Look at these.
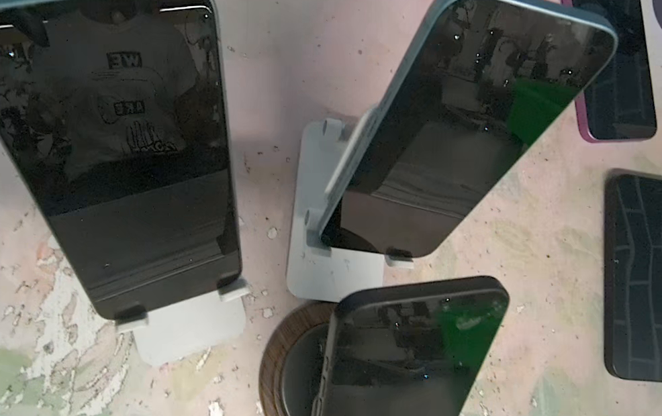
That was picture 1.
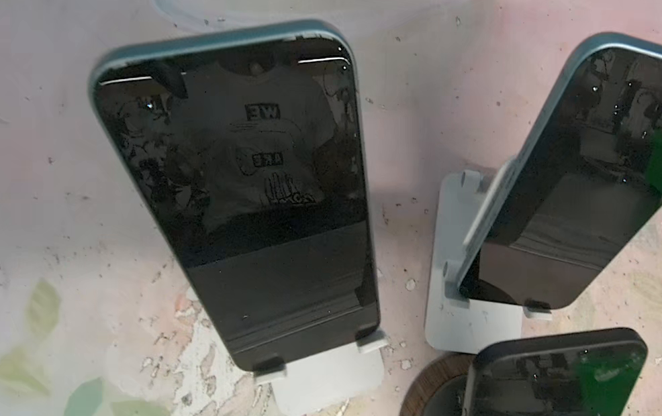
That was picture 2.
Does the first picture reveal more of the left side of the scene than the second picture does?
no

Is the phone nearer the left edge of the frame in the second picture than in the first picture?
no

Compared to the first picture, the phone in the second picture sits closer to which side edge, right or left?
right

